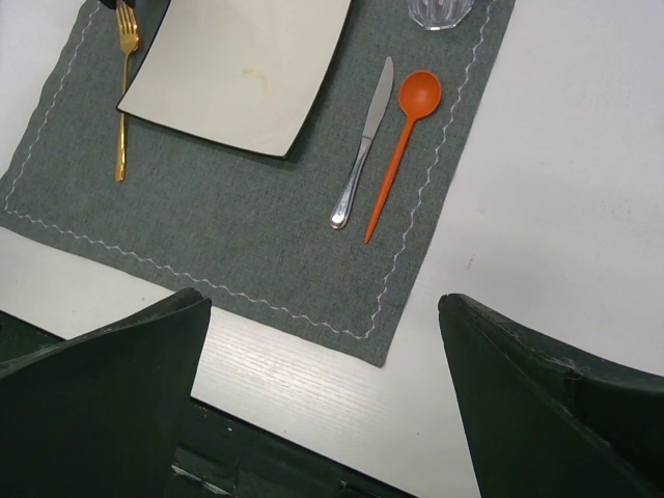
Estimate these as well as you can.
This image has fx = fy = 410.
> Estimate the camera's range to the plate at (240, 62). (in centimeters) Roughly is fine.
44 cm.
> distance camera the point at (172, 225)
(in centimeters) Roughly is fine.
43 cm.
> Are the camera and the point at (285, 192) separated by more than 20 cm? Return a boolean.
True
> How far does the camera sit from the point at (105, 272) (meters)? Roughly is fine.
0.44 m.
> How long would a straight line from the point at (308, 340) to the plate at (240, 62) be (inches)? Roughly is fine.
12 in.
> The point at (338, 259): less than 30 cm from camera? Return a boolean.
False
